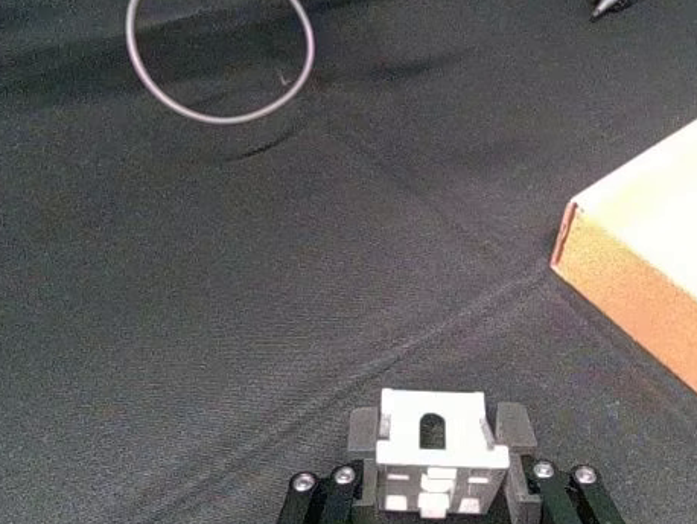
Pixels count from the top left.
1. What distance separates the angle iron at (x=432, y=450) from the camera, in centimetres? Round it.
16 centimetres.
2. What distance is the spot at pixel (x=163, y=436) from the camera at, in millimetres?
208 millimetres.
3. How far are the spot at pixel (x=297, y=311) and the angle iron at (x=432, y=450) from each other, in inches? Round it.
4 inches.
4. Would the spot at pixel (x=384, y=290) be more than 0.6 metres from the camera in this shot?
No.
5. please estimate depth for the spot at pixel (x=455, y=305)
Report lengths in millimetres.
238 millimetres.
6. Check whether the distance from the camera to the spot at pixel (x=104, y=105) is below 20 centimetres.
No.
